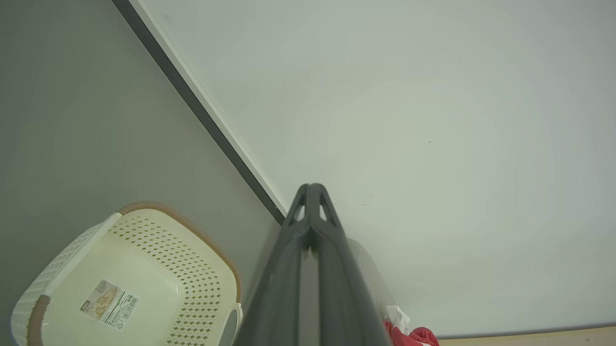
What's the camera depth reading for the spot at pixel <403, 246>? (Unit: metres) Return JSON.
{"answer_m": 0.900}
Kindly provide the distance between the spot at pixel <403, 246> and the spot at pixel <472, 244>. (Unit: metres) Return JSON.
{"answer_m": 0.248}
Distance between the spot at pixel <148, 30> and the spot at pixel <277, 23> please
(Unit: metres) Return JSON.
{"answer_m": 0.322}
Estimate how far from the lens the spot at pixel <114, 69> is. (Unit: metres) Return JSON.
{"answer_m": 0.506}
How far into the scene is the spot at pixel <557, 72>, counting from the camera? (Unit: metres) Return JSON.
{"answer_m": 0.489}
